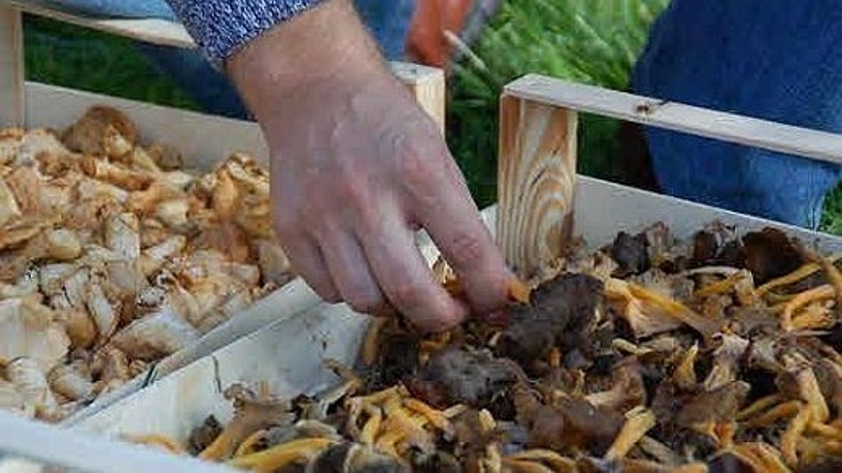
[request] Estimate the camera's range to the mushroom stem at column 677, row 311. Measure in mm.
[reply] Roughly 1686 mm.
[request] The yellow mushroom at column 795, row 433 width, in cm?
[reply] That'd be about 0.9 cm.
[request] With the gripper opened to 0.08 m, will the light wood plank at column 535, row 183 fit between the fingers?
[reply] yes
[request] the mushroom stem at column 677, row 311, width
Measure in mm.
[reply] About 9 mm, judging by the image.
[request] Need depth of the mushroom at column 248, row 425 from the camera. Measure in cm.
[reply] Roughly 157.7 cm from the viewpoint.
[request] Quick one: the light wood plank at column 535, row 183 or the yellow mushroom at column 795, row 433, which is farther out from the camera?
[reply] The light wood plank is more distant.
